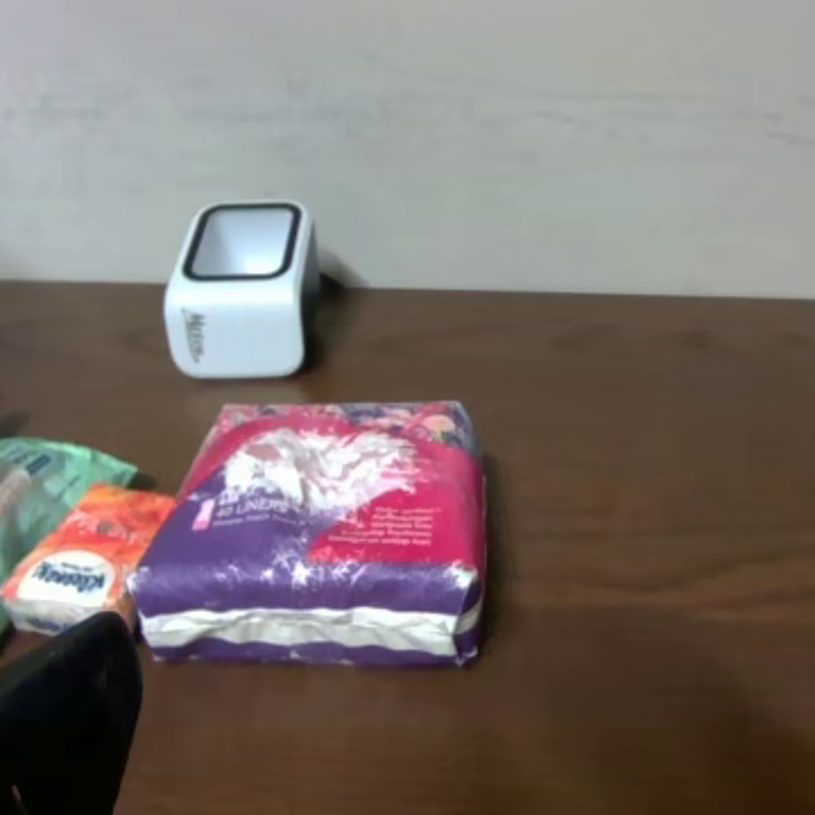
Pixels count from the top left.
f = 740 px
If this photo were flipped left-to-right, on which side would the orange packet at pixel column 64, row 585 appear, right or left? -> right
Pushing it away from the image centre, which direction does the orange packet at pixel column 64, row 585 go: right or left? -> left
